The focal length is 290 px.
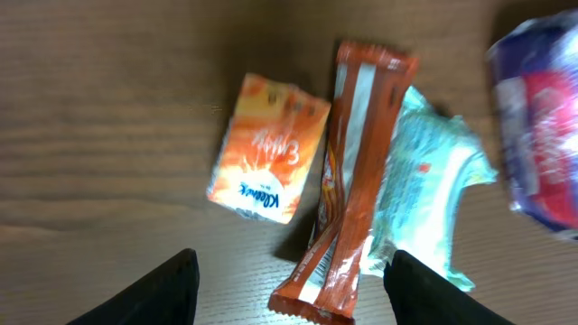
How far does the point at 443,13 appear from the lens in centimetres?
19.9

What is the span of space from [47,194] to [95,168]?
3.5cm

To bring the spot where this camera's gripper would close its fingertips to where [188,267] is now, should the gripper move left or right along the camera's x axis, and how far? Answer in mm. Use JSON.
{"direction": "left", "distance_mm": 32}

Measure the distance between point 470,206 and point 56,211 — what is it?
28.4cm

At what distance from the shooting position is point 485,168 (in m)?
0.177

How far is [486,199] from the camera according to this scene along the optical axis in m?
0.212

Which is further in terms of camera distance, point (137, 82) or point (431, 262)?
point (137, 82)

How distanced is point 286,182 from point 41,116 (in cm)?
16.2

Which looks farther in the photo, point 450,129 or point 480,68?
point 480,68

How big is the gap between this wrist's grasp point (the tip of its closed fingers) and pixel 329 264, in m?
0.082

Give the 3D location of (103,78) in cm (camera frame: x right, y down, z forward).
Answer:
(-11.9, -5.4, 18.5)

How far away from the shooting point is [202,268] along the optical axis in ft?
0.655

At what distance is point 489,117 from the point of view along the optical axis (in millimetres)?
207

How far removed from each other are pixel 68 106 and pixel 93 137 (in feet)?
0.080

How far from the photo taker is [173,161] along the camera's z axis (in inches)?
7.57

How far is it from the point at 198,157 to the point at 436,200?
0.148 m

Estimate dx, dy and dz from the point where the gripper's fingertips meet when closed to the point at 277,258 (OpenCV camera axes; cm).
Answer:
(-0.8, 3.3, 10.8)

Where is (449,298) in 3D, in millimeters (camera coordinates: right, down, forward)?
(34, 29, 63)

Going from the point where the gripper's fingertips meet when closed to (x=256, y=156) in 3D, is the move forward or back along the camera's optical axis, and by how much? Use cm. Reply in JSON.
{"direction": "forward", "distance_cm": 7.1}

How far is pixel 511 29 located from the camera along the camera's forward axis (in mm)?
203

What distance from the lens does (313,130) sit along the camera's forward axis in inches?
6.59

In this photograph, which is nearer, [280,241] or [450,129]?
[450,129]

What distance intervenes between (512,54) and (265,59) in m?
0.155

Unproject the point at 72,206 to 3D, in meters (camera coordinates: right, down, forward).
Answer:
(-0.143, 0.028, 0.190)

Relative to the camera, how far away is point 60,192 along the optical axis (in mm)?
188
